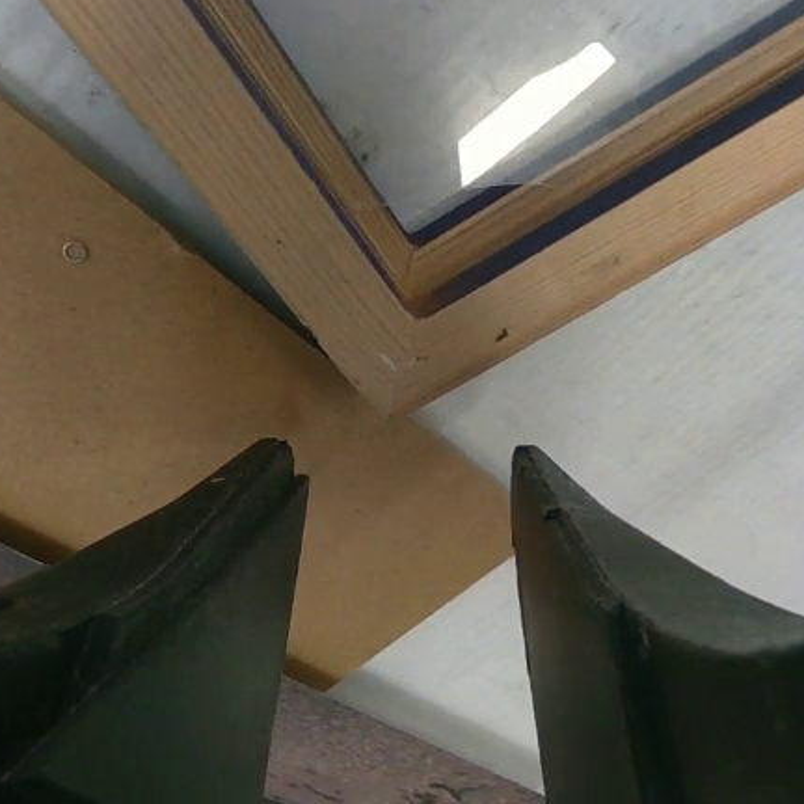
does the gripper's pointing line pass within 1.1 inches of the pane
Reply YES or NO.

NO

Estimate the straight-line distance from the gripper tips to the brown backing board @ (x=36, y=386). A rough figure will do.

roughly 3 inches

Would moving the gripper 1 inch in its pointing direction leave it still before the pane? Reply YES or NO.

YES

